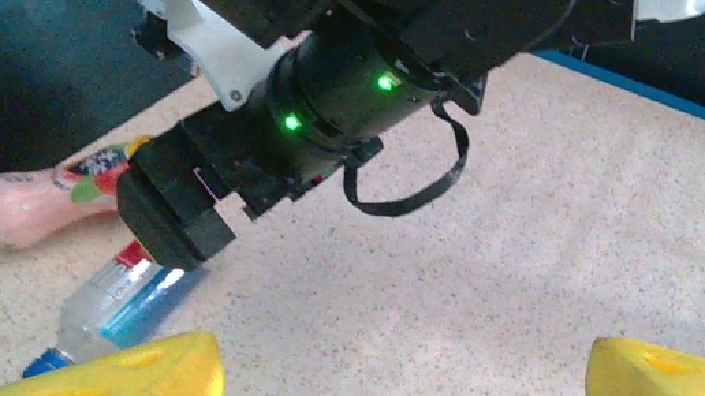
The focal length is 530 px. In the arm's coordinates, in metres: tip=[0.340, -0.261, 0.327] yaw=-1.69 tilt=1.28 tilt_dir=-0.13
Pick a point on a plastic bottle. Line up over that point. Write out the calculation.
Plastic bottle: at (116, 310)
Going straight down, the gripper lands: below the image
Offset right in the image ≈ -0.194 m
Offset up in the image ≈ 0.157 m
Image right, in the arm's axes = (cos(yaw), sin(yaw)) = (cos(-1.69), sin(-1.69)) = (-0.119, -0.993)
Image up, in the arm's axes = (-sin(yaw), cos(yaw)) = (0.993, -0.119)
Move = offset right × image right + offset up × image up = -0.194 × (-0.119, -0.993) + 0.157 × (0.993, -0.119) = (0.179, 0.174) m
Target = tip + move = (0.340, -0.261) + (0.179, 0.174) = (0.519, -0.087) m
Length of the move = √(0.179² + 0.174²) = 0.250 m
Lined up before the move (within 0.02 m)? 0.250 ≥ 0.02, so no
